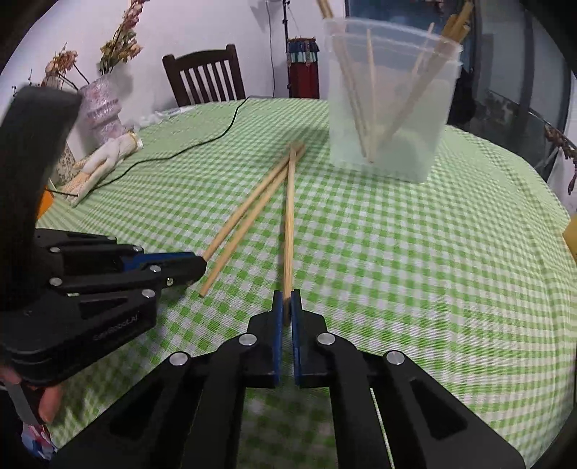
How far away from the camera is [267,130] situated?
14.06 inches

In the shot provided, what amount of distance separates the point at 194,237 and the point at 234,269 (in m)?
0.057

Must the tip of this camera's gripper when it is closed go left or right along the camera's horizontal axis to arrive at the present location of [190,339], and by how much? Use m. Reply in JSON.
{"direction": "left", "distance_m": 0.065}

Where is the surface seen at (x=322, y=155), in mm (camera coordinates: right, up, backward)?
(48, 112, -279)

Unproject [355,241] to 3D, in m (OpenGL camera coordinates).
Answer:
(0.056, -0.001, -0.176)

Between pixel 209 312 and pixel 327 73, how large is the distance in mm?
1903

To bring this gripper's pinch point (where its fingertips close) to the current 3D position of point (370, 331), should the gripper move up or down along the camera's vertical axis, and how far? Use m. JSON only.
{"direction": "down", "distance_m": 0.022}

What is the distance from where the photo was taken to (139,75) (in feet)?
1.831

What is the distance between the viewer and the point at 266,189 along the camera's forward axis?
0.230 meters

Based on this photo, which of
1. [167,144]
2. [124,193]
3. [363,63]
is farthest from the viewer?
[167,144]

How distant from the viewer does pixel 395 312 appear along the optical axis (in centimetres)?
13.2

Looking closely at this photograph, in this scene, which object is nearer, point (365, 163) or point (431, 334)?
point (431, 334)

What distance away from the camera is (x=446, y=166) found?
0.852 feet

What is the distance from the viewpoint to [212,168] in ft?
0.912

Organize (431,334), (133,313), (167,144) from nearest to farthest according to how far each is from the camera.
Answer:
(133,313) → (431,334) → (167,144)

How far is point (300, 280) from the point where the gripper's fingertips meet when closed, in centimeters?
2.8

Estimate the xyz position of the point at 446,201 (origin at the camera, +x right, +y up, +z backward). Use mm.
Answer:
(184, 44, -205)

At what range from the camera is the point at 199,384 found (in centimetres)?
6.3

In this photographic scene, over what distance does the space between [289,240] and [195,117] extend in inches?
20.60

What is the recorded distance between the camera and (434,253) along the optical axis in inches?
6.31

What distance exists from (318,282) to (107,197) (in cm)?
34.4

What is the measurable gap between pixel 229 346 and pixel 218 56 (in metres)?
1.100

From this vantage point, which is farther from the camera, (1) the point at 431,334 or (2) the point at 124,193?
(2) the point at 124,193

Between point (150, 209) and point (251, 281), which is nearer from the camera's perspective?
point (251, 281)

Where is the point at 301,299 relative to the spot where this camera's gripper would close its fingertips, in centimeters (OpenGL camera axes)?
(0.9, -0.3, -1.6)

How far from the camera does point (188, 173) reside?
272mm

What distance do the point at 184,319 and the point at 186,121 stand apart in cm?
53.8
